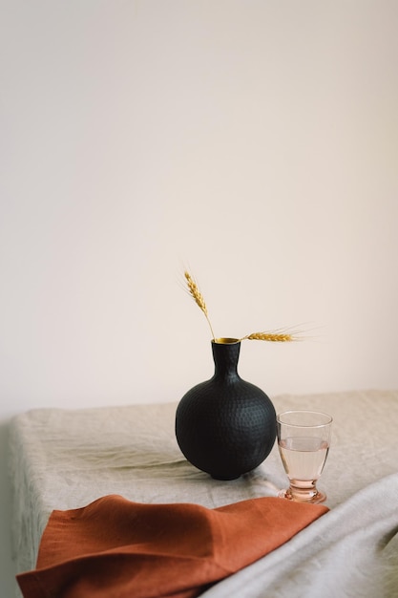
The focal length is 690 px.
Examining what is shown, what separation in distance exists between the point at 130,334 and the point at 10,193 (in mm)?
409

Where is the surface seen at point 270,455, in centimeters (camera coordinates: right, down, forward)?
(13, 28, 125)

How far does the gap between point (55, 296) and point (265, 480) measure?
2.18 feet

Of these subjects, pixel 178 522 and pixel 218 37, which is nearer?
pixel 178 522

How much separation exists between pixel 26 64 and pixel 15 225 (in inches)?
13.3

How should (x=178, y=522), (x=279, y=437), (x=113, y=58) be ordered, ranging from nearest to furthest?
(x=178, y=522) < (x=279, y=437) < (x=113, y=58)

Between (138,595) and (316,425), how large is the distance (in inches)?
17.5

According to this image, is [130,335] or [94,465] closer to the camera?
[94,465]

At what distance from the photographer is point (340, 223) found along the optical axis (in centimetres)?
170

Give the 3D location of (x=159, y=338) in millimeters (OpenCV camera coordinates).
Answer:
(-91, 92, 1616)

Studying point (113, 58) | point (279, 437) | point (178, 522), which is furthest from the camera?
point (113, 58)

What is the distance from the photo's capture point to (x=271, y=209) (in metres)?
1.65

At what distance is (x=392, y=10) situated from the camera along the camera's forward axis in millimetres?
1660

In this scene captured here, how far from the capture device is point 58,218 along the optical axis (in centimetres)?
151

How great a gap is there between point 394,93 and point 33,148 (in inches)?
34.4

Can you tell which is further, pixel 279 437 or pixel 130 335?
pixel 130 335

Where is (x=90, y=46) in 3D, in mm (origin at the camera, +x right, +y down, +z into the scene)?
(-232, -539, 1483)

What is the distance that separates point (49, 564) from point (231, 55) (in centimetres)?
117

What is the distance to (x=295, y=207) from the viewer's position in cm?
166

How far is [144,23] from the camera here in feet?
4.95

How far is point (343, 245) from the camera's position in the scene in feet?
5.62

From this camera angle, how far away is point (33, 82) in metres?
1.46

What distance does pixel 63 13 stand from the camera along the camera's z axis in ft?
4.79
